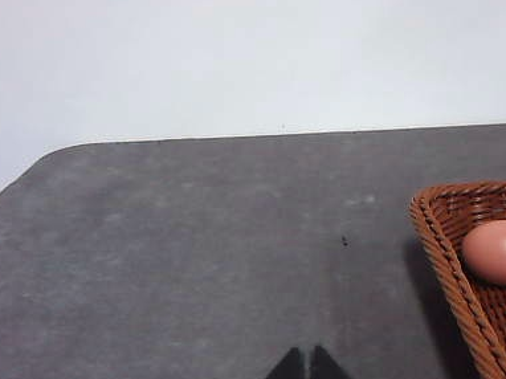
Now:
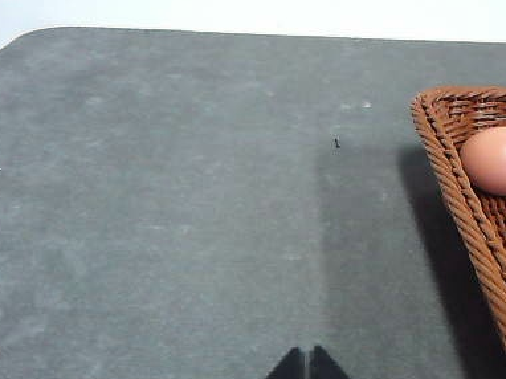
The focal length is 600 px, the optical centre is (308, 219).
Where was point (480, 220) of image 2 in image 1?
[482, 325]
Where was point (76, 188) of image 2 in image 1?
[99, 309]
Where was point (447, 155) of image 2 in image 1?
[446, 257]
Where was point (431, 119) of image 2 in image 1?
[429, 221]
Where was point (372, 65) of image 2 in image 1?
[373, 158]
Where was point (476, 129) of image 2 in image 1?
[475, 222]
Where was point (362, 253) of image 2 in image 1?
[375, 356]
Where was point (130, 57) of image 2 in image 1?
[145, 170]
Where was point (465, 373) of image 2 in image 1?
out of view
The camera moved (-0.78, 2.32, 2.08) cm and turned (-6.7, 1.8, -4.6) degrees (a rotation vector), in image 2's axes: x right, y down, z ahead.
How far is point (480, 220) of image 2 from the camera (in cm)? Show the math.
Match in image 1: (482, 325)
Lens distortion: small
With the camera's turn undone = (482, 325) rotated by (6.7, -1.8, 4.6) degrees = (453, 266)
Shift in y = 266 - 220 = 46 px
Pixels from centre = 266 - 219 = 47 px
Depth = (focal length * move down - pixels from centre * move ahead) / shift = (600 * 2.32 - 47 * 2.08) / 46 = (1392 - 97.76) / 46 = 1294.24 / 46 = 28.1 cm
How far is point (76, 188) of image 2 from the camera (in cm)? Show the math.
Match in image 1: (99, 309)
Lens distortion: small
With the camera's turn undone = (99, 309) rotated by (6.7, -1.8, 4.6) degrees = (76, 221)
Shift in y = 221 - 188 = 33 px
Pixels from centre = 221 - 219 = 2 px
Depth = (focal length * move down - pixels from centre * move ahead) / shift = (600 * 2.32 - 2 * 2.08) / 33 = (1392 - 4.16) / 33 = 1387.84 / 33 = 42.1 cm
